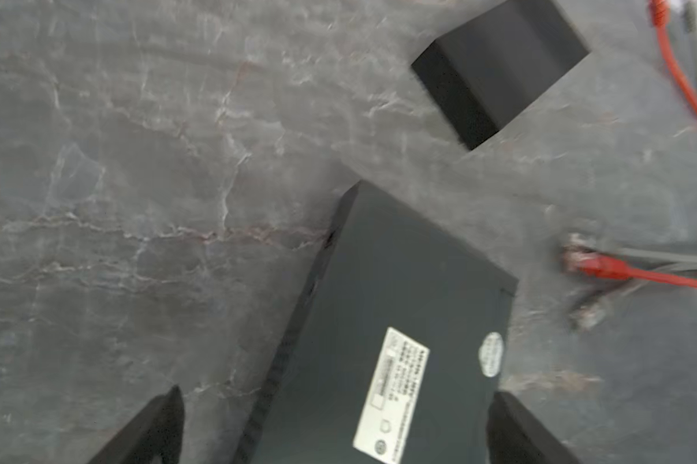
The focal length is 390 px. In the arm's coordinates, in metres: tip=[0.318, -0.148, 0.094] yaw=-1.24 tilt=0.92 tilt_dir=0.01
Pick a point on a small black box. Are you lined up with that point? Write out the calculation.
Small black box: at (498, 61)
Going straight down, the gripper lands at: (253, 400)
Gap right in the image ~ 0.143 m
Gap up in the image ~ 0.181 m
Image right, in the arm's axes = (cos(yaw), sin(yaw)) = (cos(-1.24), sin(-1.24)) = (0.325, -0.946)
Image up, in the arm's axes = (-sin(yaw), cos(yaw)) = (0.946, 0.325)
Move = gap right * image right + gap up * image up = 0.143 * (0.325, -0.946) + 0.181 * (0.946, 0.325) = (0.218, -0.076) m
New position = tip + move = (0.318, -0.148) + (0.218, -0.076) = (0.536, -0.224) m
Distance to move = sqrt(0.218**2 + (-0.076)**2) = 0.231 m
Lined up (within 0.02 m)? 0.231 >= 0.02, so no
